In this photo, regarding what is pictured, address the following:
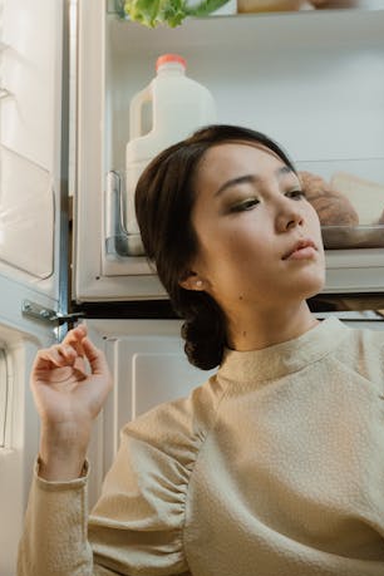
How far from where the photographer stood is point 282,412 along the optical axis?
1.53 m

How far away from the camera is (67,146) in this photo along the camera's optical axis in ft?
6.77

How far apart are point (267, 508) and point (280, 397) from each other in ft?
0.51

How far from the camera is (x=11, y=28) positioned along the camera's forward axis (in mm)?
2144

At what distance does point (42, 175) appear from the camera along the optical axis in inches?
77.7

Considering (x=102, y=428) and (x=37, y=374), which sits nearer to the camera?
(x=37, y=374)

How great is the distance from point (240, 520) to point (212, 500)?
0.20 feet

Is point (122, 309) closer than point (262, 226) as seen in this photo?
No

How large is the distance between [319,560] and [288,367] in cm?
28

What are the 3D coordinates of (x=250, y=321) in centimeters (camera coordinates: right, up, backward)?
(8, -5, -162)

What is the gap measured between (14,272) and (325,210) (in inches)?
19.8

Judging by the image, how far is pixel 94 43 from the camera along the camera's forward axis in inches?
80.7

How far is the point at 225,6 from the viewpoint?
6.93 ft

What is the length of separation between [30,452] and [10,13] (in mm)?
827

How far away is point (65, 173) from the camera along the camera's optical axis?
2.04 metres

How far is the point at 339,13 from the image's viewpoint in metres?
1.98

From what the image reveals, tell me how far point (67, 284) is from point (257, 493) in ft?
2.00

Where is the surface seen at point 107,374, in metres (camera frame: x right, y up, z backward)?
(-0.11, -0.12, -1.55)

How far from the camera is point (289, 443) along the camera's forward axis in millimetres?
1494

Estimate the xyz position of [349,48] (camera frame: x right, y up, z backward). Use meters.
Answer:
(0.26, 0.40, -2.04)
